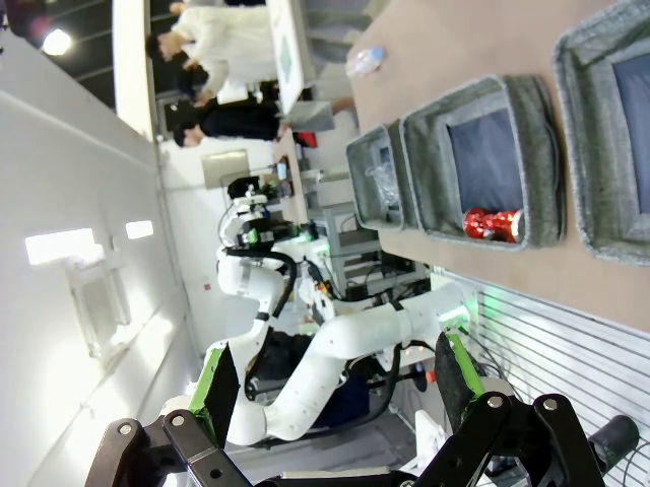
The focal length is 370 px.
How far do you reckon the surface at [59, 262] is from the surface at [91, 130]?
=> 1.77 metres
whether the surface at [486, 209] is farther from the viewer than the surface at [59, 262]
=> No
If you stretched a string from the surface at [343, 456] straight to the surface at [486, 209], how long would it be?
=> 4.12 metres
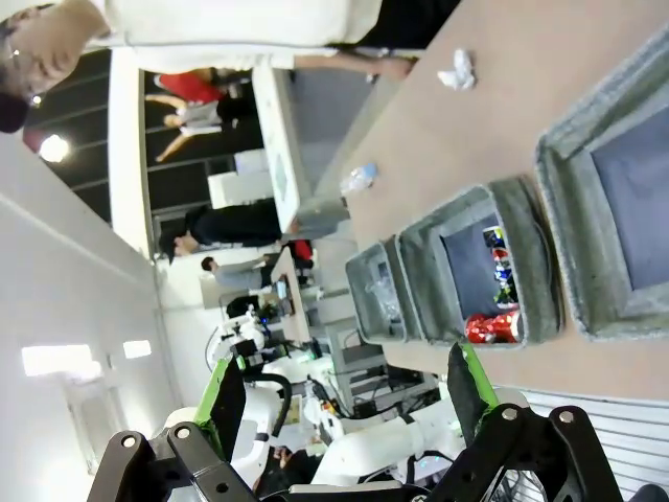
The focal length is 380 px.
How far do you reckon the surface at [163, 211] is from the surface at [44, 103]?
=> 2.67 metres
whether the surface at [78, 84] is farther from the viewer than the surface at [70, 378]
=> Yes
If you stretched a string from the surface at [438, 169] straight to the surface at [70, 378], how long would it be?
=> 2.99 metres
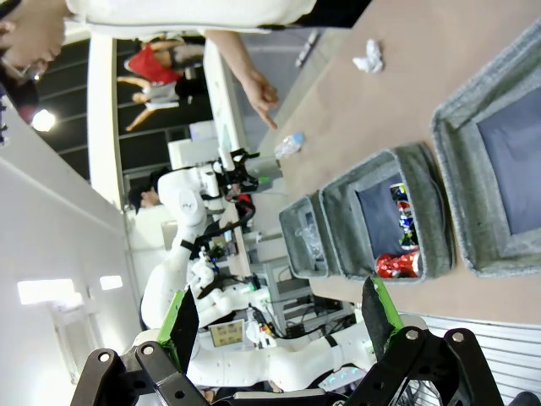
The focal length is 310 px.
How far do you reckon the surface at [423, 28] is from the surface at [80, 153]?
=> 5.74 metres
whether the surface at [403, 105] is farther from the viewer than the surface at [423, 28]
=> Yes
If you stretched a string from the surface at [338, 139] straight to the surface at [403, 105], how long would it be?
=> 0.25 metres
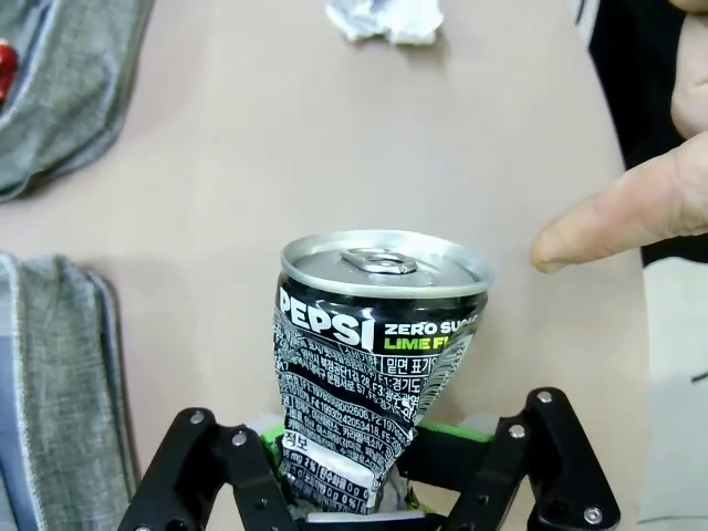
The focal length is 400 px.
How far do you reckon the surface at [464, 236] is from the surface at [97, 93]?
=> 0.23 metres
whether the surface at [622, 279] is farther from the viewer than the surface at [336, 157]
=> No
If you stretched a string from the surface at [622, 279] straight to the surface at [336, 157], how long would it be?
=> 0.14 metres
